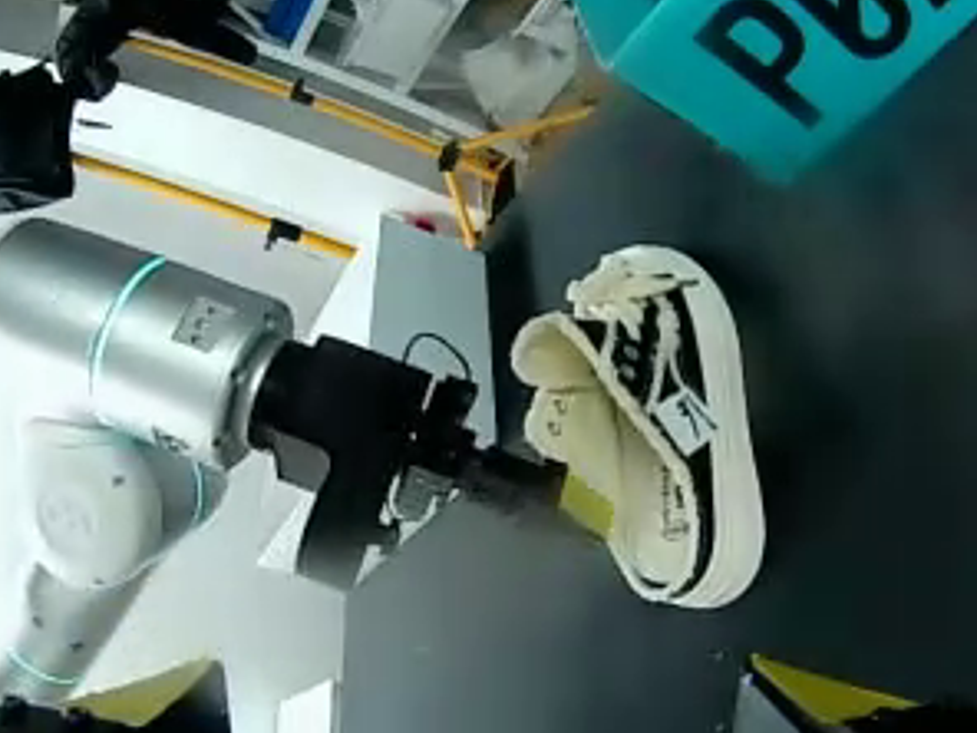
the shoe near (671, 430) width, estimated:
0.13 metres
